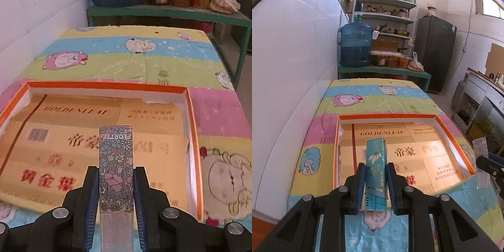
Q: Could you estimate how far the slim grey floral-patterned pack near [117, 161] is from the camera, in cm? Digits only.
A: 11.7
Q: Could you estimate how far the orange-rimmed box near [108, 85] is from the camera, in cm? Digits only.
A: 35.5
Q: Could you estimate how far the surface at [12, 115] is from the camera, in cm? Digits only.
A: 33.0
